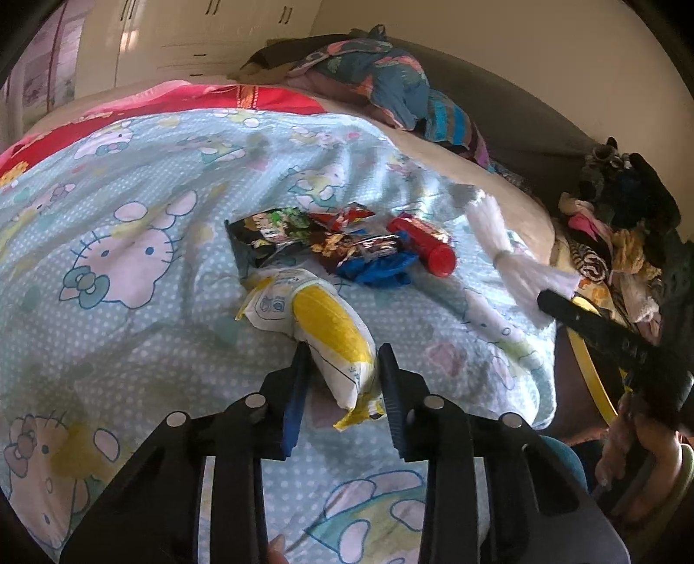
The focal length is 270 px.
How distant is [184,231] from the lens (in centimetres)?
17.4

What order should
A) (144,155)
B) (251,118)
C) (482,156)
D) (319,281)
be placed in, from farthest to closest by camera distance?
(482,156) → (251,118) → (144,155) → (319,281)

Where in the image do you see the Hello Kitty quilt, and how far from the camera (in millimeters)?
(130, 243), 151 millimeters

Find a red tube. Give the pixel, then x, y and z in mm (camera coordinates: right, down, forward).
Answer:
(423, 245), at (67, -34, 221)

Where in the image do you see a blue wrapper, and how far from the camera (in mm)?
[382, 269], 193 mm

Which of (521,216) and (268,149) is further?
(521,216)

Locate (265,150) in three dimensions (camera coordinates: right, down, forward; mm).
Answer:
(-106, -180, 310)

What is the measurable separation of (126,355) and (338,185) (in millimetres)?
287

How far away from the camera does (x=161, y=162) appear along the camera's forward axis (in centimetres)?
22.3

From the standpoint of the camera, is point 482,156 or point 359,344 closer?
point 359,344

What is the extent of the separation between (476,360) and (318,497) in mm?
156

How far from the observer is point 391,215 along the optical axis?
32.4 cm

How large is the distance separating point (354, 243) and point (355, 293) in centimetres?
3.8

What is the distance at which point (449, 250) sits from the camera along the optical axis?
8.40 inches

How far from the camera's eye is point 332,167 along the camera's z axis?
334mm

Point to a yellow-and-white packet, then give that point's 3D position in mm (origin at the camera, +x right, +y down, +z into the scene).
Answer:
(334, 339), at (-4, 22, 107)

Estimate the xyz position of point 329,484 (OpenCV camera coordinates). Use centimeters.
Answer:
(-0.8, 9.6, 10.2)

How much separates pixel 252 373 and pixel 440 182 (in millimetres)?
466

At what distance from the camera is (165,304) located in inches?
5.48

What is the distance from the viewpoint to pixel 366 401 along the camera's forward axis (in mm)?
105

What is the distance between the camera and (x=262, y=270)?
0.180 meters
